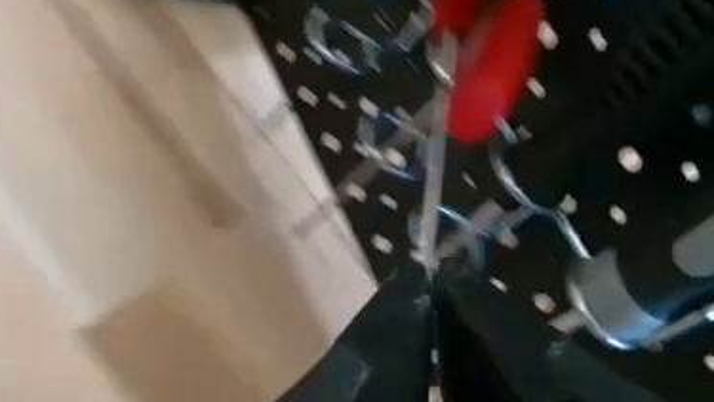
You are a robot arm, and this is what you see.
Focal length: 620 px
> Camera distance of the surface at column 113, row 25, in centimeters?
27.6 cm
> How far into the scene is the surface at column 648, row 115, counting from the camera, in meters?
0.189 m
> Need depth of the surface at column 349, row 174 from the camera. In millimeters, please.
266 mm
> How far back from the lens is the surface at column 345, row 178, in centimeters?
26.7 cm
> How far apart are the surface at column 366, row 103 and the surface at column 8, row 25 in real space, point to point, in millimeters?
142 mm
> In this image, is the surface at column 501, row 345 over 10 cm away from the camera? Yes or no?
no
